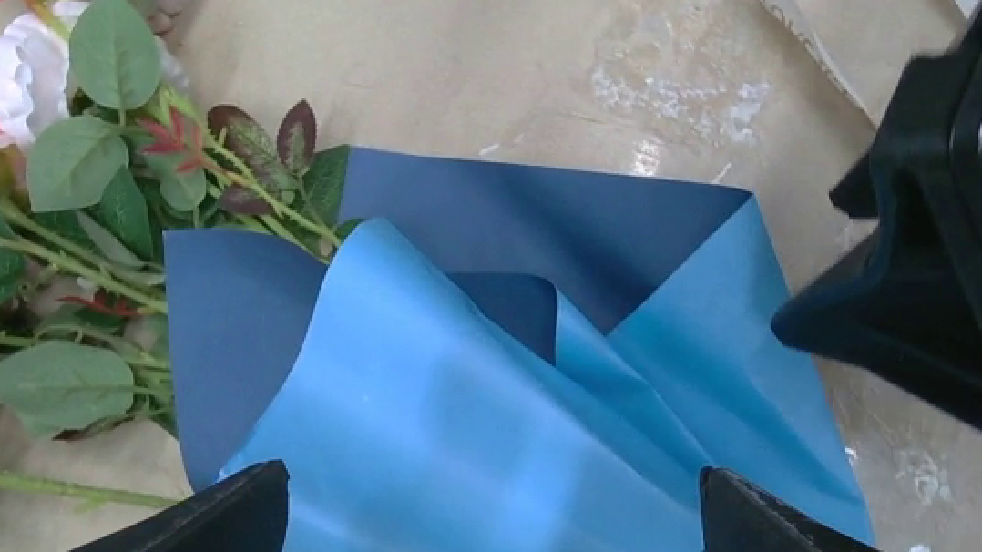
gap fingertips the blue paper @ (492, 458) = 6.5cm
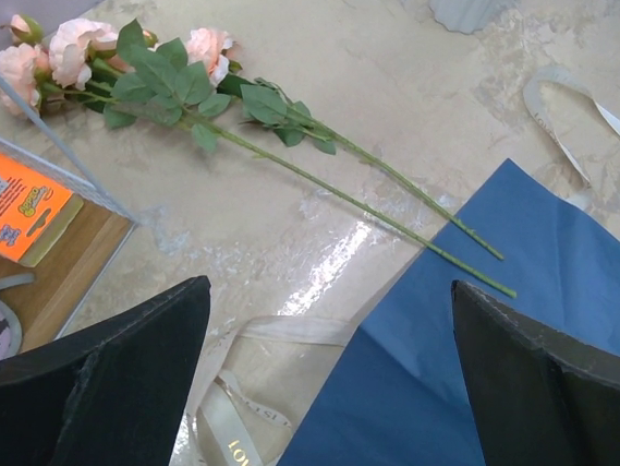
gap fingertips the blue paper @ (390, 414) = 18.4cm
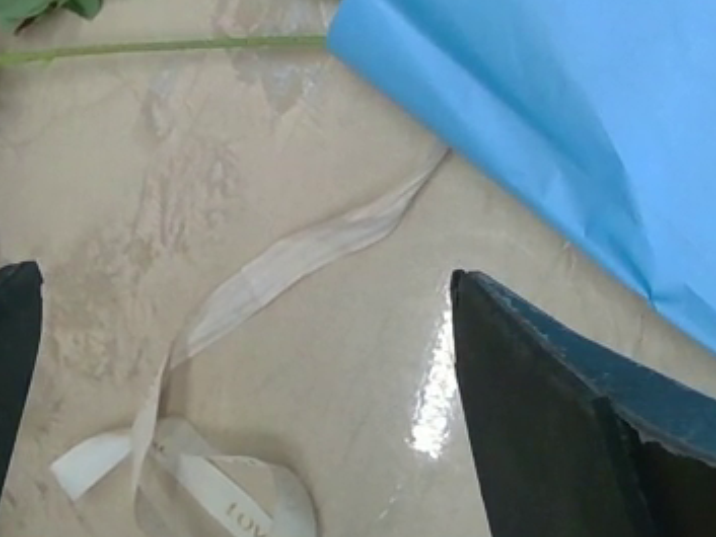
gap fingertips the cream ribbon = 33.7cm
